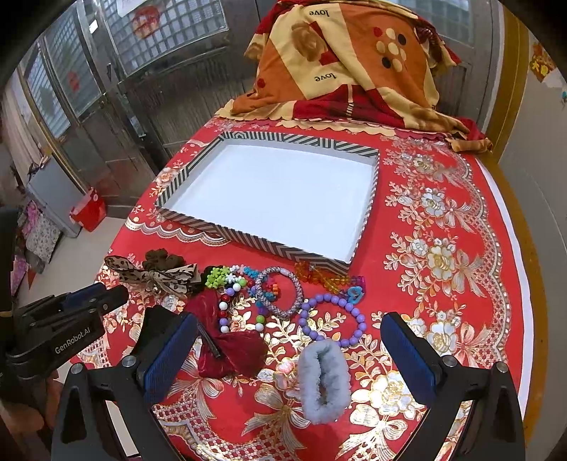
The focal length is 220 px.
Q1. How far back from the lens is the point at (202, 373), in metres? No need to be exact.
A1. 0.20

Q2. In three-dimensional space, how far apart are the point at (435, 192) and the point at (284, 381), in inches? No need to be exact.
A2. 14

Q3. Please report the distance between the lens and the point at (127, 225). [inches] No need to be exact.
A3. 14

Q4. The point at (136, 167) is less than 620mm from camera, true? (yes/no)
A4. no

